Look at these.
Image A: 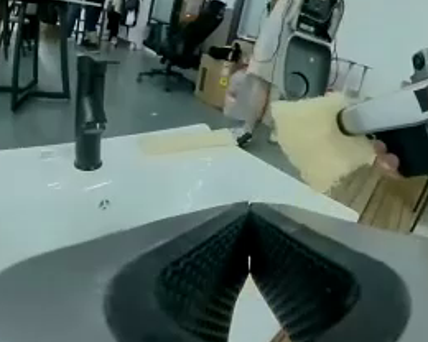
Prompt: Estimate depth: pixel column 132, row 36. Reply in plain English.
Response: About 4528 mm from the camera.

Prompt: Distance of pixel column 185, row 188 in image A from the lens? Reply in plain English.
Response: I'd estimate 442 mm.

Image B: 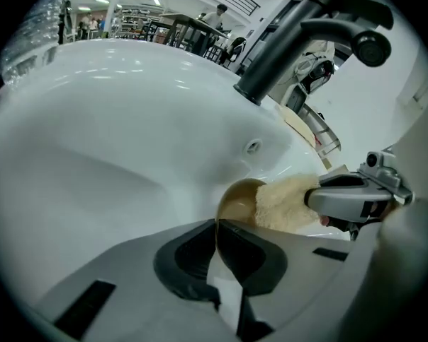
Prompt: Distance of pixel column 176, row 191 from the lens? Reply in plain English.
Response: The depth is 121 mm.

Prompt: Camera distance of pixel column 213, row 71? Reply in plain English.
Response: Estimated at 99 mm.

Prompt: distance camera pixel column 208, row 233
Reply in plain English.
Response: Close to 91 mm.

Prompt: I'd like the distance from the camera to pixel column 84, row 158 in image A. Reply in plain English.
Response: Its depth is about 384 mm.

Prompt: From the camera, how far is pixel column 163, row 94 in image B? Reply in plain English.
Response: It's about 65 mm away.

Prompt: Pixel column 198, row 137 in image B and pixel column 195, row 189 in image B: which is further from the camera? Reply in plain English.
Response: Farther: pixel column 195, row 189 in image B

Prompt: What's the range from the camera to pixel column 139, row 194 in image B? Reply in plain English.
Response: I'd say 95 mm.

